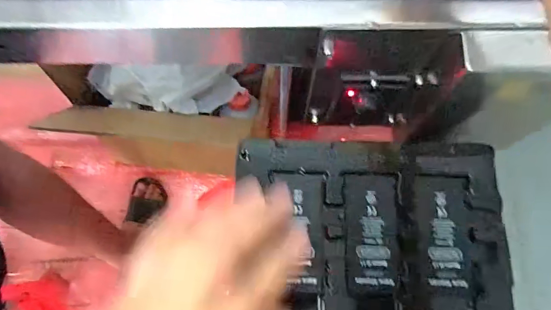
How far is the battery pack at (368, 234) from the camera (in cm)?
31.9
